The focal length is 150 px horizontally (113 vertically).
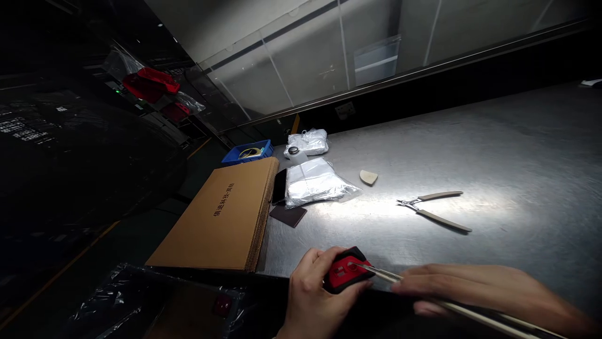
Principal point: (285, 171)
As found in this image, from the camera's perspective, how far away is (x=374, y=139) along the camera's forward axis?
0.579 m

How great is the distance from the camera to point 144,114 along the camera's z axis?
9.052 feet

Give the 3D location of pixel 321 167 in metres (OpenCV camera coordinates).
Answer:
(0.123, -0.018, 0.510)

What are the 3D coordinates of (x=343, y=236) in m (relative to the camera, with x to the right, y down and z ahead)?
(0.132, 0.201, 0.344)

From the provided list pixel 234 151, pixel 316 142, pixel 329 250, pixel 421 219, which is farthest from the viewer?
pixel 234 151

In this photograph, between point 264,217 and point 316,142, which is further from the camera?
point 316,142

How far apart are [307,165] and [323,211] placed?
222 millimetres

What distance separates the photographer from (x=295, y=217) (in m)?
0.426

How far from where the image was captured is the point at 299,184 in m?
0.479

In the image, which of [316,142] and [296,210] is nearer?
[296,210]

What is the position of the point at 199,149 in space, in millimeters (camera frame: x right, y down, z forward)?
(-1995, -653, 3395)

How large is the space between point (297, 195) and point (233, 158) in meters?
0.513

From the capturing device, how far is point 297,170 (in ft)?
1.761

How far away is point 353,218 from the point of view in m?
0.368

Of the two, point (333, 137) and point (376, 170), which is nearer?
point (376, 170)

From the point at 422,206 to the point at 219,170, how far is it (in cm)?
76.5

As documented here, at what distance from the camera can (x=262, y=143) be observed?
2.534 ft

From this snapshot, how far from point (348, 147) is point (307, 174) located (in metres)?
0.242

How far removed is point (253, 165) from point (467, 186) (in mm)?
652

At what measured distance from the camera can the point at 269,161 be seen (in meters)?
0.621

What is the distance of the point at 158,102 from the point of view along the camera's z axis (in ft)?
1.921

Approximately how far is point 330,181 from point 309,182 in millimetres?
65

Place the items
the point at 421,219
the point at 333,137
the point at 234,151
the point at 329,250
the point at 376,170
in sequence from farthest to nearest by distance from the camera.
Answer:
1. the point at 234,151
2. the point at 333,137
3. the point at 376,170
4. the point at 421,219
5. the point at 329,250
